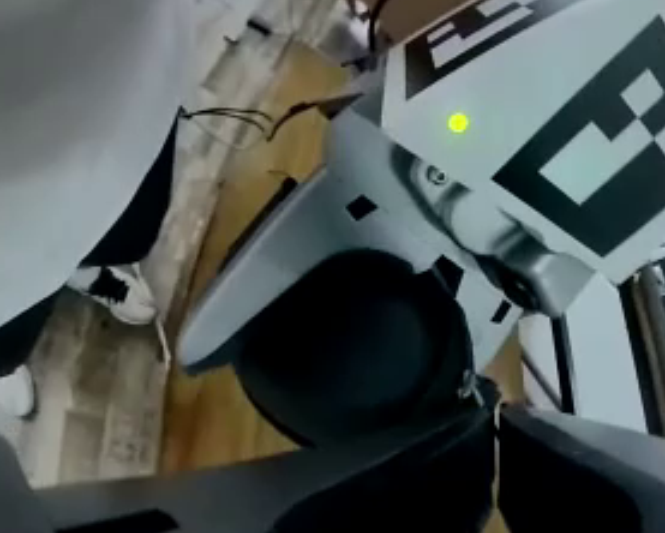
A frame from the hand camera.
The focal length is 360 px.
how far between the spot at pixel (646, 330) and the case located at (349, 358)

As the crow flies, the spot at pixel (646, 330) to the case located at (349, 358) is 64.7 cm.

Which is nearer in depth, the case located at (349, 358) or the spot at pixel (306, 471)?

In this photo, of the case located at (349, 358) and the spot at pixel (306, 471), the one closer to the camera is the spot at pixel (306, 471).

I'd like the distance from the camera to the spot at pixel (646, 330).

The z-distance from the camera to the spot at pixel (646, 330) is 48.3 cm.

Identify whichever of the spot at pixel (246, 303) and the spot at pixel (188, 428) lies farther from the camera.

Comparing the spot at pixel (246, 303) with the spot at pixel (188, 428), the object at greater depth is the spot at pixel (188, 428).

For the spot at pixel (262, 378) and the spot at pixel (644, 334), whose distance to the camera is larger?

Of the two, the spot at pixel (262, 378) and the spot at pixel (644, 334), the farther is the spot at pixel (644, 334).

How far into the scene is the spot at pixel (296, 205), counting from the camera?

In this image, the depth of the spot at pixel (296, 205) is roughly 13.2 cm.

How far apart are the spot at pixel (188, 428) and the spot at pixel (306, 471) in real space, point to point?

Measured point to point, the spot at pixel (188, 428) and the spot at pixel (306, 471) are 33.6 cm apart.

